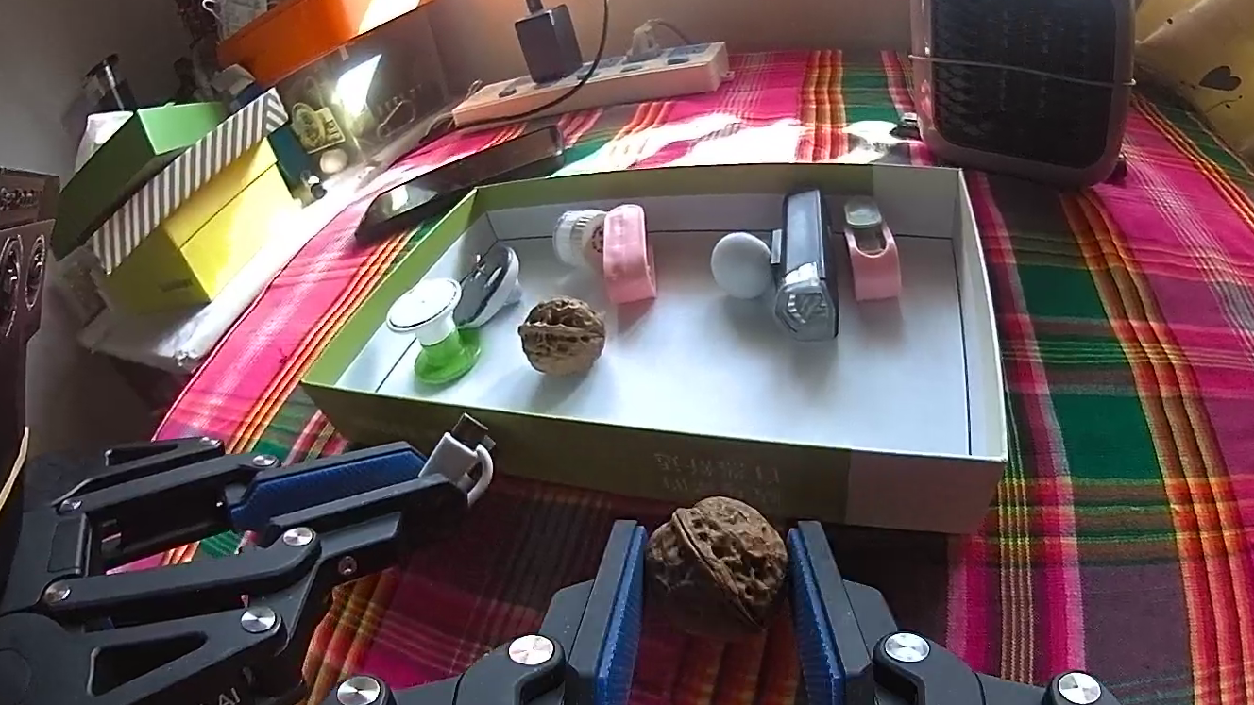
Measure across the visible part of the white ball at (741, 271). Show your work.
Real span ≈ 2.6 cm
Opposite edges: (741, 232), (741, 298)
Span in pixels = 298 - 232 = 66 px
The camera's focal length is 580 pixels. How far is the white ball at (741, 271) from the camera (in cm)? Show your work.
Distance from the camera = focal length · real span / span in pixels = 580 · 2.6 / 66 = 22.8 cm
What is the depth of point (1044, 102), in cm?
22.7
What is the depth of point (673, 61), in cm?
41.8
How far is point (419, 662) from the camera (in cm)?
14.7
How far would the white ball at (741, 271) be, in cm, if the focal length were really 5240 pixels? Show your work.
Distance from the camera = focal length · real span / span in pixels = 5240 · 2.6 / 66 = 206.4 cm
